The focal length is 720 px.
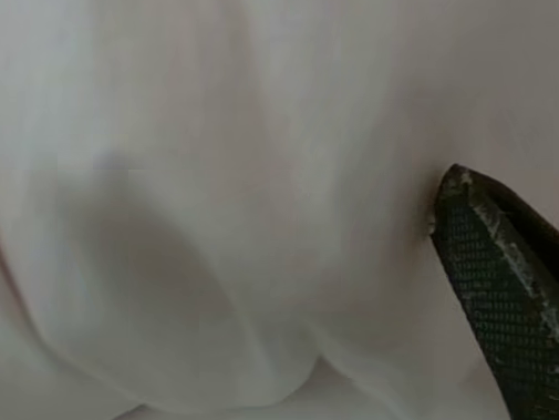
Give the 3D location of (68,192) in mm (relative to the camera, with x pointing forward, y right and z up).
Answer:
(152, -47, 4)

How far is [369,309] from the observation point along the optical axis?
155 mm

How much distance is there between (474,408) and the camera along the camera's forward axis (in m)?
0.201

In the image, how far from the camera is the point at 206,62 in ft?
0.479

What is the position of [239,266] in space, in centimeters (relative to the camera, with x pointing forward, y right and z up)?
(15.6, -0.9, -1.2)

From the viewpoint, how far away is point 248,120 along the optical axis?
149 millimetres

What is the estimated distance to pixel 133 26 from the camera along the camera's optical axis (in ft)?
0.474

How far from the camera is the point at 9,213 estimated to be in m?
0.160

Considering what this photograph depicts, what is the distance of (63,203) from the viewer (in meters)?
0.154

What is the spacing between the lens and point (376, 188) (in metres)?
0.145

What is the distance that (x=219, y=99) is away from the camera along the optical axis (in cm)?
14.7

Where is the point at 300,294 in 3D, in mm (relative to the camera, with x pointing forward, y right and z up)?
(154, 3, -18)
